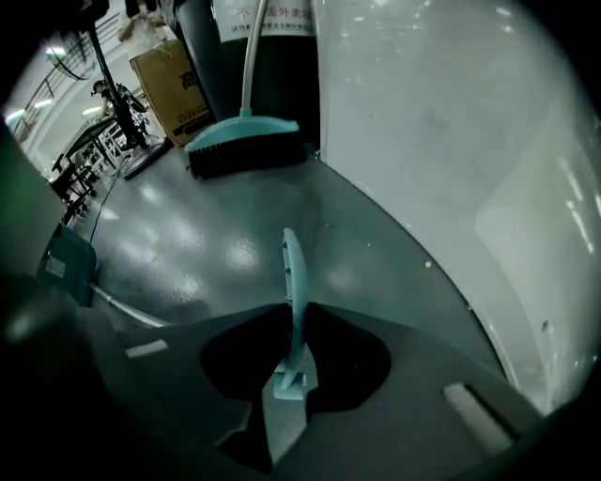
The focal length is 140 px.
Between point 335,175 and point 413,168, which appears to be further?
point 335,175

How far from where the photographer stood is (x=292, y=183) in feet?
0.825

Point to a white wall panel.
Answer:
(441, 140)

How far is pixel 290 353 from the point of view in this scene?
93mm

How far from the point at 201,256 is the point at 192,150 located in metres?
0.236

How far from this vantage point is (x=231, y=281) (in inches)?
6.70

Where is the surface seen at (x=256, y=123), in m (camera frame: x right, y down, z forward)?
(-0.084, -0.210, 0.215)

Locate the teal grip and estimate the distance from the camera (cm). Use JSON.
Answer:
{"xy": [292, 272], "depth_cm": 10.1}

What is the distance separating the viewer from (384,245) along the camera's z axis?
0.588 ft

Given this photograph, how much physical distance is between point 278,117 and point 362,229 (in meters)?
0.274

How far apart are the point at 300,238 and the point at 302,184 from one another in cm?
11.1

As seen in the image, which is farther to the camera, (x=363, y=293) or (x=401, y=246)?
(x=401, y=246)

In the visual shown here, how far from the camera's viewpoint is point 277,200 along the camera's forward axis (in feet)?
0.767

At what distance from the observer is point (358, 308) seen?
14.5 cm

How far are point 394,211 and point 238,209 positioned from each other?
0.839 feet

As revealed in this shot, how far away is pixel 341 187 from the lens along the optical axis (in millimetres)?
238

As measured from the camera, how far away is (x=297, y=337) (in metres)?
0.094

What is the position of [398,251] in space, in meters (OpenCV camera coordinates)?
(0.133, 0.020, 0.173)

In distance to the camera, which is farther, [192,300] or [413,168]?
[192,300]
